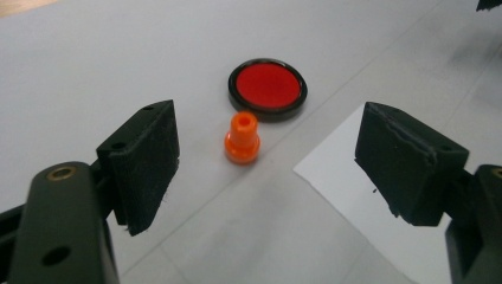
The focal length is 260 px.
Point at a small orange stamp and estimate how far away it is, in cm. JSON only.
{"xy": [242, 139], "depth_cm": 16.7}
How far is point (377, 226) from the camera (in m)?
0.168
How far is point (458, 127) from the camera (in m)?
0.228
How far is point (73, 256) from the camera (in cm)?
4.7
